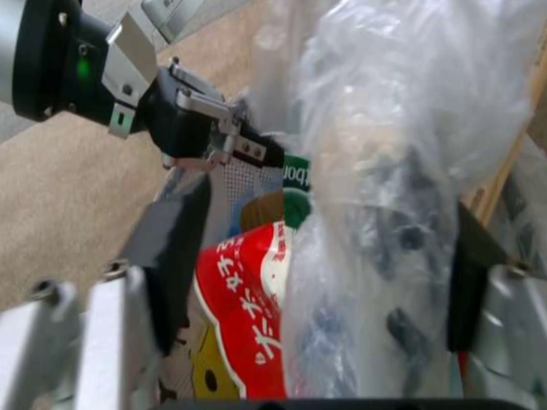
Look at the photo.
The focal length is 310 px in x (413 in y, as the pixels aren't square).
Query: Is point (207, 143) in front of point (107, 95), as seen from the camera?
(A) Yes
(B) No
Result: B
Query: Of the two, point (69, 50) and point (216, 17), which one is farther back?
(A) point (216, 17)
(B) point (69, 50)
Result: A
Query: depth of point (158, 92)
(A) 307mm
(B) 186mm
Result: B
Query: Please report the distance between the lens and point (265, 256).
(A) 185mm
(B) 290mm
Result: A
